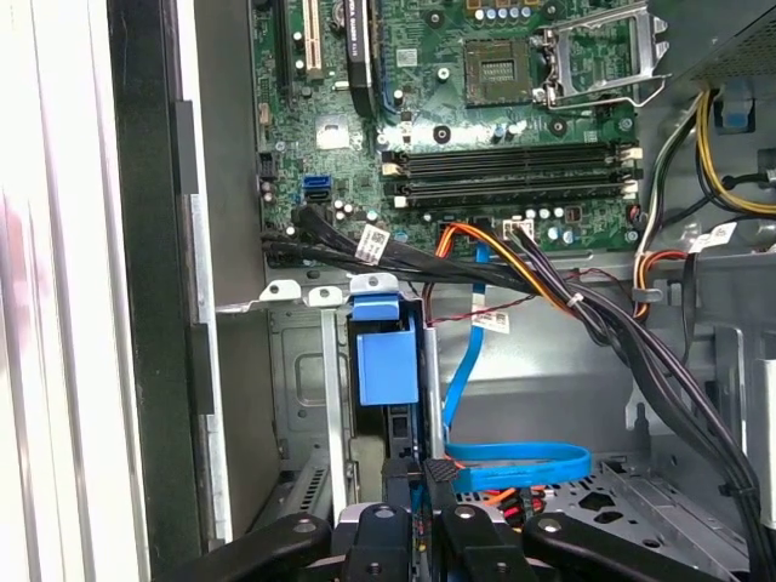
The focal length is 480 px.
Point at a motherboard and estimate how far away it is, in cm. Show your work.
Pixel: (410, 118)
Endpoints: (257, 126), (634, 126)
Size in pixels = 634 − 257 = 377 px
Physical size ≈ 24.3 cm
Distance = focal length × physical size ÷ size in pixels = 480 × 24.3 ÷ 377 = 30.9 cm
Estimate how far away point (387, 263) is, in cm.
25.0
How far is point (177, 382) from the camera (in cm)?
16.0
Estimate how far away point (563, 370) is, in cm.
33.0
